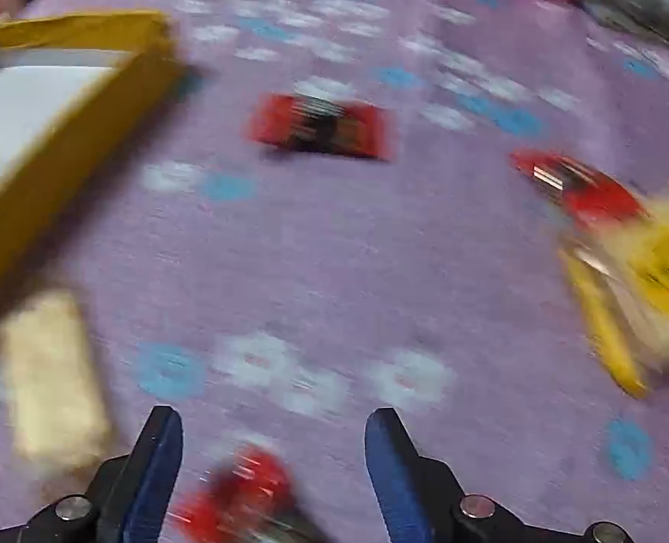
does the camera sit more than 21 centimetres from point column 196, row 470
(Y/N)
Answer:
N.
Which is at a greater distance from the camera, point column 156, row 79 or point column 13, row 374?
Answer:
Point column 156, row 79.
Point column 31, row 379 is how far from the camera? A rough figure will do.
Answer:
14 centimetres.
Depth reading at point column 217, row 472? A rough figure will do.
Answer:
13 centimetres.
